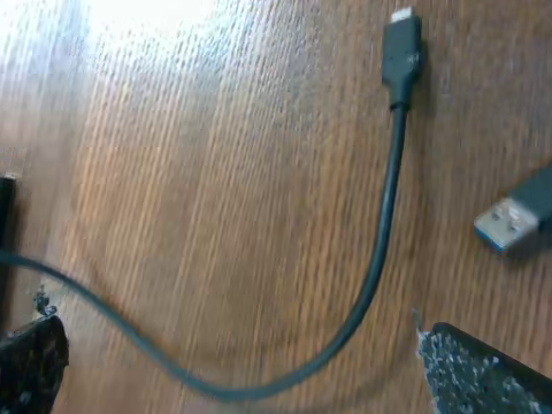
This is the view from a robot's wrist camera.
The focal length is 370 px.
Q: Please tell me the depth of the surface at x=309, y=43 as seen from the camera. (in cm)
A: 14.3
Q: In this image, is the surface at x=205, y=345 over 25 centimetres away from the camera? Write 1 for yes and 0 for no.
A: 0
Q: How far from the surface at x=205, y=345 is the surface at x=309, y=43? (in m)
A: 0.124
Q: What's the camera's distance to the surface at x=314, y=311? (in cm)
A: 13.7
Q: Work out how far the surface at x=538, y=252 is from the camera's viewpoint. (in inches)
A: 4.9
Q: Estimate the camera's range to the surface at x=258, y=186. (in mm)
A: 144
